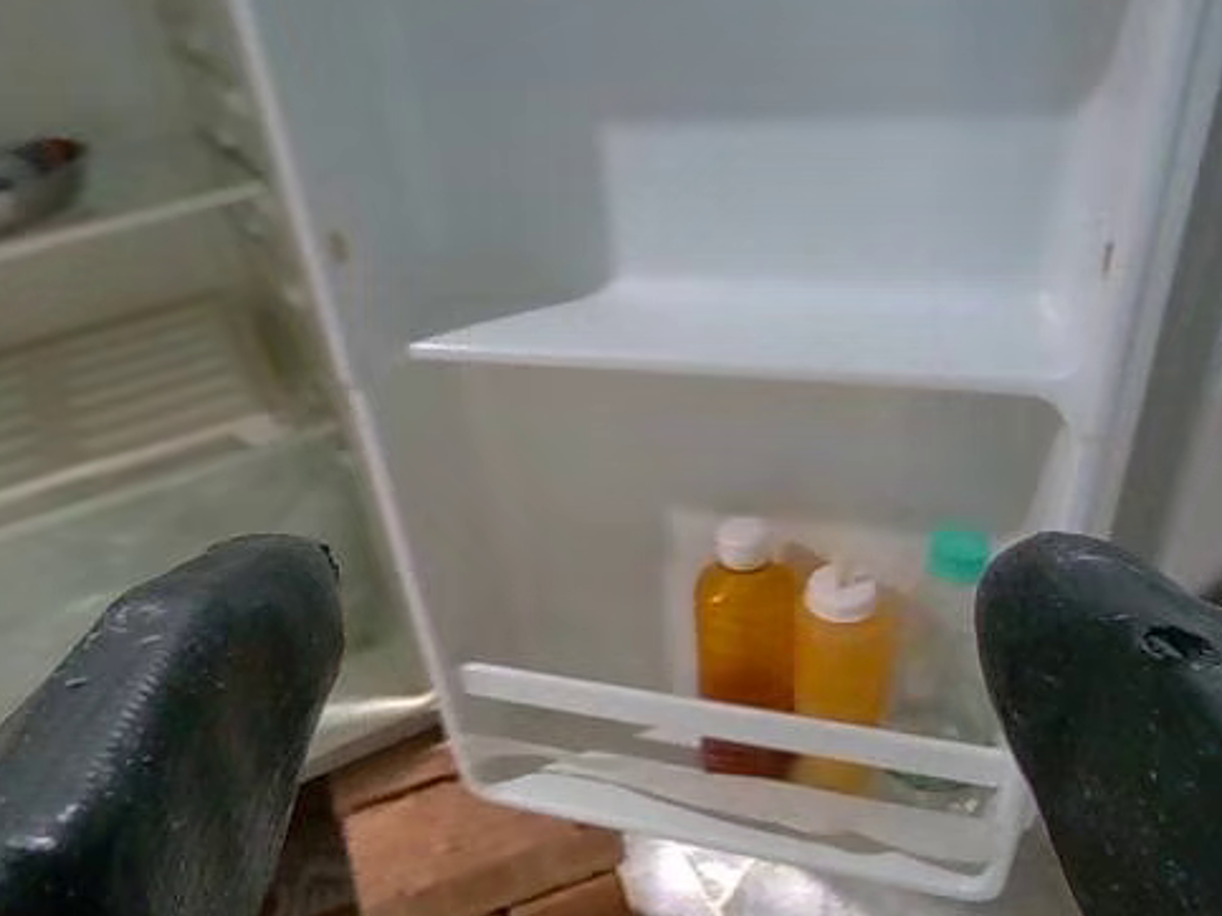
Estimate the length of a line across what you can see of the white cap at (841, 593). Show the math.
Real size ≈ 3.8 cm
Endpoints: (805, 593), (876, 593)
Apparent size = 876 - 805 = 71 px
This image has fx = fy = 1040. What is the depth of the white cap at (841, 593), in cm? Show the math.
Distance from the camera = focal length × real size / apparent size = 1040 × 3.8 / 71 = 55.7 cm
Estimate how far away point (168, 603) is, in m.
0.077
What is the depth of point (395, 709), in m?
0.858
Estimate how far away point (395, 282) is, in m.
0.507
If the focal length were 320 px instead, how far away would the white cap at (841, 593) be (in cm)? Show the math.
Distance from the camera = focal length × real size / apparent size = 320 × 3.8 / 71 = 17.1 cm
